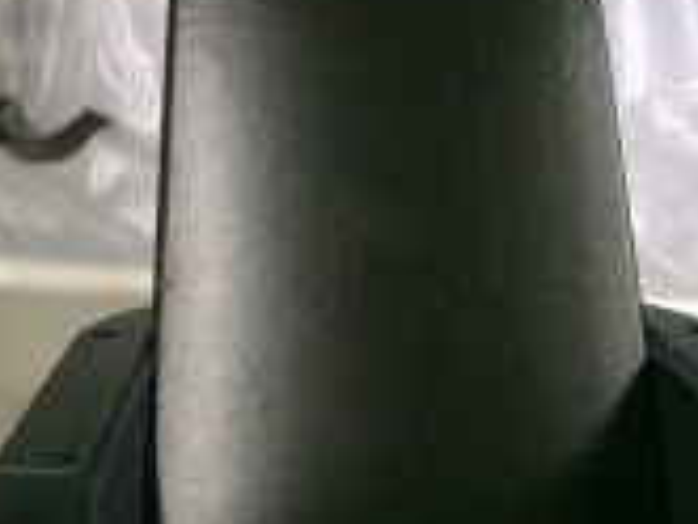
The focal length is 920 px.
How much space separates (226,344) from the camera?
8.6 centimetres

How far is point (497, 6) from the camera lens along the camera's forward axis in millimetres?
101

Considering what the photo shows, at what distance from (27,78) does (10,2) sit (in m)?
0.021

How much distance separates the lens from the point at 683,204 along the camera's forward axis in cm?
23.1

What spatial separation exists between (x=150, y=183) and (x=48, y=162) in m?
0.019

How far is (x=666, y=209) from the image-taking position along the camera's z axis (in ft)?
0.762

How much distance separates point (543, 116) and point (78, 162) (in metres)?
0.106

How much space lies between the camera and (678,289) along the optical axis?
0.228 meters

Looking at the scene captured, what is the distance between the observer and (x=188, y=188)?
0.299ft

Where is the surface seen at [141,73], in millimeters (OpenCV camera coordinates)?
(-54, -48, 237)

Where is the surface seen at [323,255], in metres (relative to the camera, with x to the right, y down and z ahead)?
(-0.003, -0.001, 0.089)

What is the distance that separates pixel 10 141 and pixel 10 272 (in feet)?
0.101

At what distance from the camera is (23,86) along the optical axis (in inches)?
9.07

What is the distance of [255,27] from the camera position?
98 millimetres

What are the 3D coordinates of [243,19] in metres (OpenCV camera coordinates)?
(-0.011, -0.026, 0.098)

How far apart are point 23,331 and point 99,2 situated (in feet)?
0.367

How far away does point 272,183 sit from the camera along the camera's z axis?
9.2 centimetres
